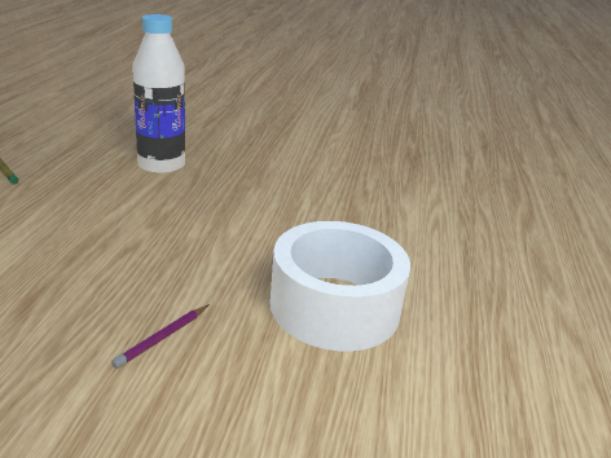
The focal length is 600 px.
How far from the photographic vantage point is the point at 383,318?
42.7 centimetres

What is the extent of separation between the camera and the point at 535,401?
40.6cm

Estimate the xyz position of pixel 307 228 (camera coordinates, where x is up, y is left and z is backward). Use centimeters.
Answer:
(0.1, -0.1, -47.7)

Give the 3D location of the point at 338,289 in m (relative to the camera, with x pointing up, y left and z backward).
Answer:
(-0.041, -0.022, -0.410)

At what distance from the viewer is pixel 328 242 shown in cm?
48.6

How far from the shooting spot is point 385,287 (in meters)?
0.417

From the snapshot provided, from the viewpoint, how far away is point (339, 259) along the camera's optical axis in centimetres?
49.5

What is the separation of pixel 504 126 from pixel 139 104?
524 mm

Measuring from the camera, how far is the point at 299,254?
47.5 cm

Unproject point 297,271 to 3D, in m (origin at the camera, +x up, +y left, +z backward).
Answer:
(-0.030, 0.006, -0.424)

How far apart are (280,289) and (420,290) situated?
13.2 cm

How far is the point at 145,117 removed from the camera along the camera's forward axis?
2.020 ft

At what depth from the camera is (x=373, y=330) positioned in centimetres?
42.7

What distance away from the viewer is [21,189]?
58.7cm
